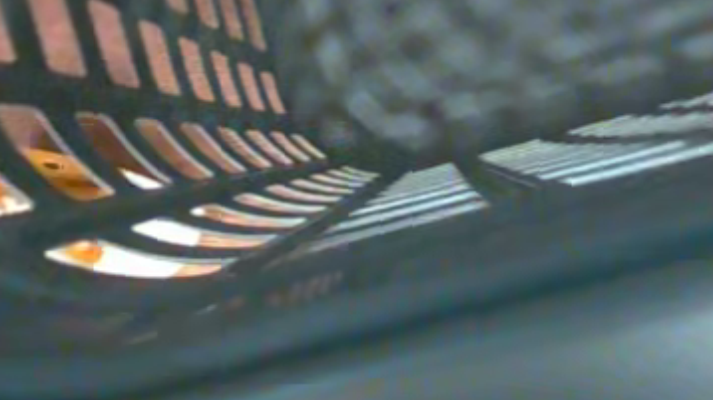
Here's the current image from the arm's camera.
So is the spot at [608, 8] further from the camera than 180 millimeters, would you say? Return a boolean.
true

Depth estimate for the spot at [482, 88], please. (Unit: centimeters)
The depth is 29 centimeters.

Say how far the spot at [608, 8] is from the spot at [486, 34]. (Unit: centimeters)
Roughly 5 centimeters in a straight line.

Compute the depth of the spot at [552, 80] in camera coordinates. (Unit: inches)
11 inches, roughly.

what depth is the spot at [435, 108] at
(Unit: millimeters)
The depth is 297 millimeters.

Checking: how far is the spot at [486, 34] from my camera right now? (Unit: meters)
It's roughly 0.29 meters from the lens.

